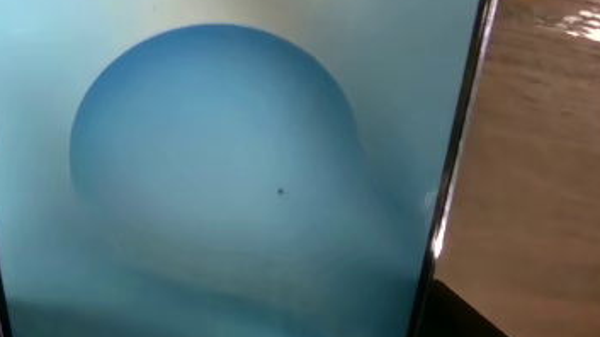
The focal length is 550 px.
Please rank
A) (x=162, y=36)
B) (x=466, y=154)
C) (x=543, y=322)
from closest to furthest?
(x=162, y=36), (x=466, y=154), (x=543, y=322)

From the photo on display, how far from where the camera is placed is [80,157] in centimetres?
7.4

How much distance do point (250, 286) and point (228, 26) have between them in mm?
41

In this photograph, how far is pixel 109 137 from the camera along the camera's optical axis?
0.073 m

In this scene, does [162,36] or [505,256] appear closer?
[162,36]

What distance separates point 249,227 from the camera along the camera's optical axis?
0.275 ft

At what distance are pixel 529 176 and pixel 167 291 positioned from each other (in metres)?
0.110

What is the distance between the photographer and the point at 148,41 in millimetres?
69

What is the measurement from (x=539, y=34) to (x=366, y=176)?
8.3 centimetres

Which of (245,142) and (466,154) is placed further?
(466,154)

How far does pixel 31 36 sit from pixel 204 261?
42mm

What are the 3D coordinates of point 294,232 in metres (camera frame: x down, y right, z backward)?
(0.010, -0.001, -0.086)

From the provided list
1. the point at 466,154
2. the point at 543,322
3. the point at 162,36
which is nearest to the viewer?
the point at 162,36

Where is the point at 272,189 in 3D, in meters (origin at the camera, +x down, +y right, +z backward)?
(0.003, -0.004, -0.082)

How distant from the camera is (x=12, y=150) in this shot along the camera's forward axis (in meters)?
0.071

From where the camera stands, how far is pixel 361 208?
0.086 m

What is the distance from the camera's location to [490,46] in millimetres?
140

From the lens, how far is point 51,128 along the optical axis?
0.071m

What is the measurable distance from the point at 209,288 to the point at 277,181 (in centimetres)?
2.1

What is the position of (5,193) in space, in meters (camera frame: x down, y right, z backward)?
(0.004, -0.042, -0.074)

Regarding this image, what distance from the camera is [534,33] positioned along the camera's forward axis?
14.1 cm

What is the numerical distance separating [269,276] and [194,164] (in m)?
0.023

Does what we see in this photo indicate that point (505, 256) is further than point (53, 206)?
Yes
